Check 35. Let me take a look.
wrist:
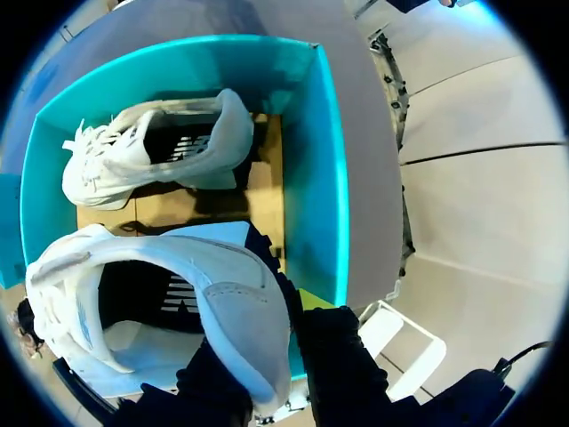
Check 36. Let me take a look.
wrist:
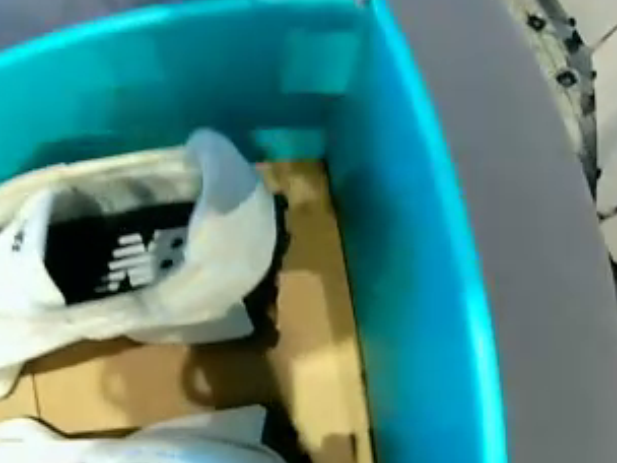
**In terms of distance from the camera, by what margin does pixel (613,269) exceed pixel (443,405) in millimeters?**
960 millimeters

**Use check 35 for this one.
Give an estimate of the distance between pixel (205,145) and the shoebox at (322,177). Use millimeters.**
130 millimeters

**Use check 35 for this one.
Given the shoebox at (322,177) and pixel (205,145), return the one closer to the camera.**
the shoebox at (322,177)

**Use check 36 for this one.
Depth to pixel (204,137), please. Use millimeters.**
154 millimeters

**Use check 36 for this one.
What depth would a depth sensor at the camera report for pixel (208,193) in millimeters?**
146 millimeters

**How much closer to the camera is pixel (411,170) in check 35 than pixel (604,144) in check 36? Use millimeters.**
190 millimeters

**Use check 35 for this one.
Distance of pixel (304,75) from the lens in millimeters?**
147 millimeters

